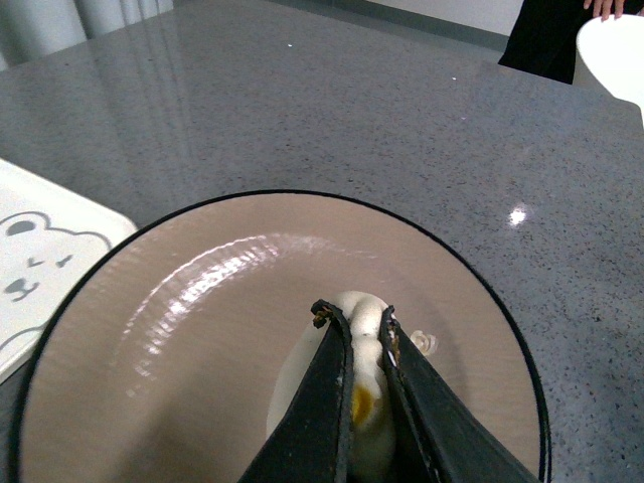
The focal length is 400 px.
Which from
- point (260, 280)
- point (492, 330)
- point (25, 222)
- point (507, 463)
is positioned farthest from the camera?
point (25, 222)

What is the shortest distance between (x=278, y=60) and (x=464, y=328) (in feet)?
1.386

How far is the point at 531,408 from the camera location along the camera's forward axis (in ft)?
0.546

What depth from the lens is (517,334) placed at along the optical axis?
7.47 inches

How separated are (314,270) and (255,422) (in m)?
0.090

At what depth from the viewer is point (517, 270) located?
28.4 centimetres

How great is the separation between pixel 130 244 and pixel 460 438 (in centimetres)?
19.1

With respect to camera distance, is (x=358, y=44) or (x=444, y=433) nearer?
(x=444, y=433)

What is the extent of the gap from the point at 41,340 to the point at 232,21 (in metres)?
0.560

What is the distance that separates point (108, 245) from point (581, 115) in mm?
507

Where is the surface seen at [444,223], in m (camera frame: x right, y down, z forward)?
(0.095, -0.018, 0.310)

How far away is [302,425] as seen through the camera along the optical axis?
0.065 m

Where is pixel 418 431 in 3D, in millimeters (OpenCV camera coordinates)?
(16, 30, 65)

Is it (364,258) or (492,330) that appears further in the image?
(364,258)

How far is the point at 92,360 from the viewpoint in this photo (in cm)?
17.5

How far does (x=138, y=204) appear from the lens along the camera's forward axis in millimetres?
303

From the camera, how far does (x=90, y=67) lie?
1.496 feet

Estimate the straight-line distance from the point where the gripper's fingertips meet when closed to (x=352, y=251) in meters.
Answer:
0.141

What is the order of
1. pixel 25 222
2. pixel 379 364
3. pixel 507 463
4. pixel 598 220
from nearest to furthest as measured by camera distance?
pixel 507 463, pixel 379 364, pixel 25 222, pixel 598 220

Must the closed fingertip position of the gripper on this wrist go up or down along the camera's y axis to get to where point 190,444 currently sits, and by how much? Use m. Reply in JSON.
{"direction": "down", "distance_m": 0.064}

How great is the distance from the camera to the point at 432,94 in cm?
46.2

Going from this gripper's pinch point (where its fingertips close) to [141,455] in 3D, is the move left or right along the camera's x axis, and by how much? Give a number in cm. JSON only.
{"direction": "left", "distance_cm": 8.3}

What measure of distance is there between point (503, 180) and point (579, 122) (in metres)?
0.176

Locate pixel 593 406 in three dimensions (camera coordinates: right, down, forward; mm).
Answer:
(150, 87, 220)

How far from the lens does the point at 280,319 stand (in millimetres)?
220

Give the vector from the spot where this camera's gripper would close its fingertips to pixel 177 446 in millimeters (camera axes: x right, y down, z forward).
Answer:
(-71, 64, 70)
